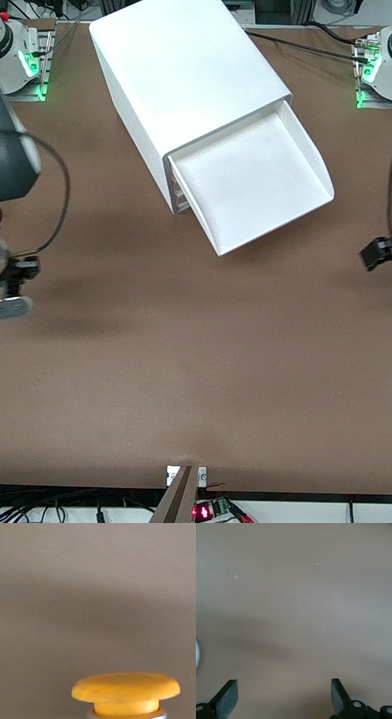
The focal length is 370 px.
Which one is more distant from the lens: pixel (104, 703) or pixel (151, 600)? Pixel (151, 600).
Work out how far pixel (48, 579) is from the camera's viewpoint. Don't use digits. Thirty-five centimetres.
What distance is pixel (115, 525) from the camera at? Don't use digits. Thirty-four centimetres.
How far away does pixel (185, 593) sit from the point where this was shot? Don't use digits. Thirty-four centimetres.
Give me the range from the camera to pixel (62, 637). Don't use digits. Thirty-six centimetres.
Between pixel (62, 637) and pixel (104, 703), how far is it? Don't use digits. Twenty-two centimetres.
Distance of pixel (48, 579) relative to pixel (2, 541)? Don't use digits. Five centimetres.
